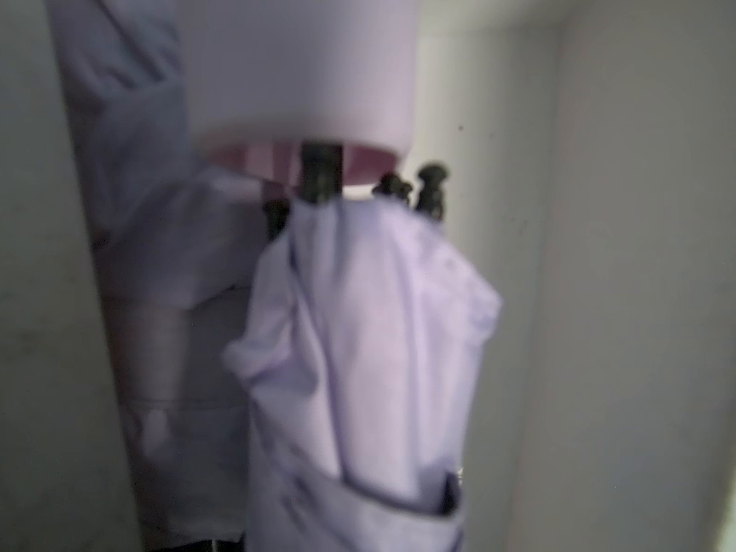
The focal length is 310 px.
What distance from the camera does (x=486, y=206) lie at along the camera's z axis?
4.49 inches

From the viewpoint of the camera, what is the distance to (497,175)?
113 millimetres

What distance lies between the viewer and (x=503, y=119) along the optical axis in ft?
0.360

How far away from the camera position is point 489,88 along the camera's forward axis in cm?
10.8

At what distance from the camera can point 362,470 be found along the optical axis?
5.5 cm

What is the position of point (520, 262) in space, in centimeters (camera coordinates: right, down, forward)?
(5.3, -0.4, 11.7)

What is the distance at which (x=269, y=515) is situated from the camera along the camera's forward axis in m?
0.057

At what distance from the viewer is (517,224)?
0.376ft

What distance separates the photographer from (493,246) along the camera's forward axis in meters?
0.116

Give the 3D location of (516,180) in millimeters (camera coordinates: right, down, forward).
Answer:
(50, -30, 113)

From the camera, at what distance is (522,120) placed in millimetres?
110

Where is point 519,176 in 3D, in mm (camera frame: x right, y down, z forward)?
(50, -31, 112)
